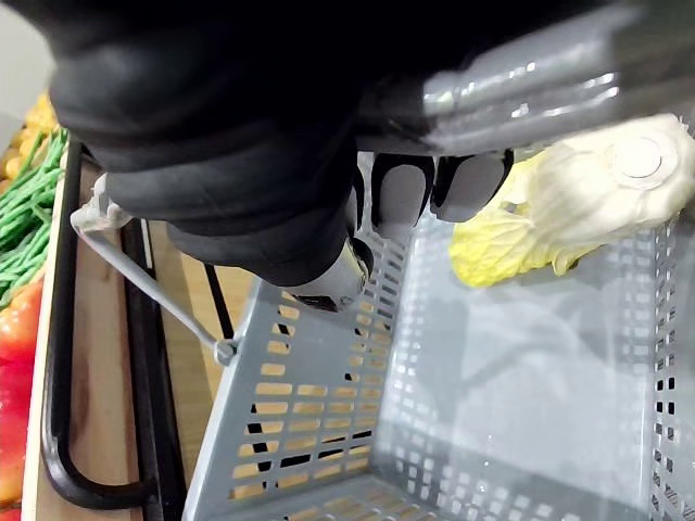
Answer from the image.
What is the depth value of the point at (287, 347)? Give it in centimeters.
25.1
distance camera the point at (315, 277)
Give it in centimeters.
9.1
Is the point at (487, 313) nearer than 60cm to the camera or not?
Yes.
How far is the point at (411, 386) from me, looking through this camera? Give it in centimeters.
31.6
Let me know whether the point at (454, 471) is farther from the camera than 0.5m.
No.
